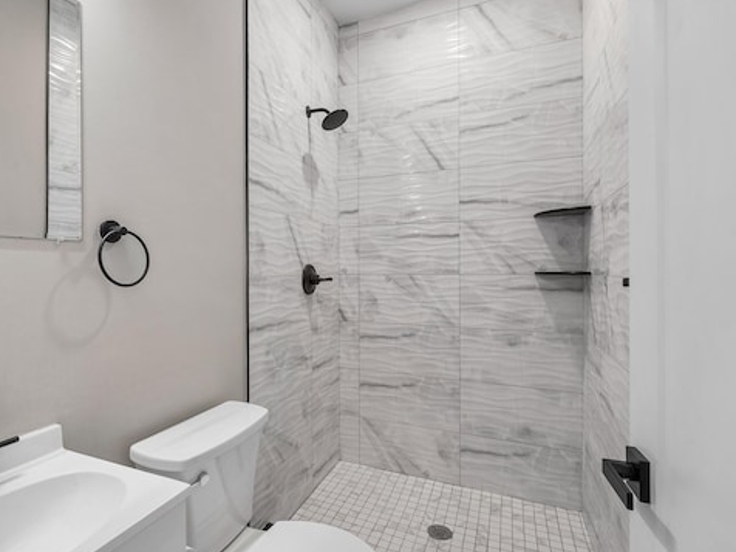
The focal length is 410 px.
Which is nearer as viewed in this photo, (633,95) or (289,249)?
(633,95)

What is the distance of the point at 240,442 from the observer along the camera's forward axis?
1.16 meters

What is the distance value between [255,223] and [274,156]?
1.15 feet

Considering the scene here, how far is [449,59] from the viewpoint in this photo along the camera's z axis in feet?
7.40

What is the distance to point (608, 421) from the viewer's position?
5.24ft

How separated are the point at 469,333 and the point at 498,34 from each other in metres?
1.56

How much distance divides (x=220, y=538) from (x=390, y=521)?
106 centimetres

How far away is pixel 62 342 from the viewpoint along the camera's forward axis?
0.89 m

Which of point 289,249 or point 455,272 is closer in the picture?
point 289,249

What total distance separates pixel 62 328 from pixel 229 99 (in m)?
1.01

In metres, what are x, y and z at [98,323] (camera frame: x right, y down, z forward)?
(-0.70, 0.12, 0.98)

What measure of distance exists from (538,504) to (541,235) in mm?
1349

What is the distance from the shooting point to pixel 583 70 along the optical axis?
6.71 feet

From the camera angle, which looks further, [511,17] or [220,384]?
[511,17]

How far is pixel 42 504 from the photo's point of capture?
76 cm

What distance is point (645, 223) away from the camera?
2.01ft

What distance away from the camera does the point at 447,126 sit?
7.44 feet

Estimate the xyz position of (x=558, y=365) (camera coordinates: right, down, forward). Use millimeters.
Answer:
(922, 440, 2136)

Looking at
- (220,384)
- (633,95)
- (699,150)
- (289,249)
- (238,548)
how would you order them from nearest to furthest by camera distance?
(699,150) → (633,95) → (238,548) → (220,384) → (289,249)

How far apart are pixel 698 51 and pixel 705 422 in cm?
39

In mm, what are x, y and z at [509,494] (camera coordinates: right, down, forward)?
(715, 1128, 2229)

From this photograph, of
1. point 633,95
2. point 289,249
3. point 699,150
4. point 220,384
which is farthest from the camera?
point 289,249

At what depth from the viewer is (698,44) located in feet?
1.57
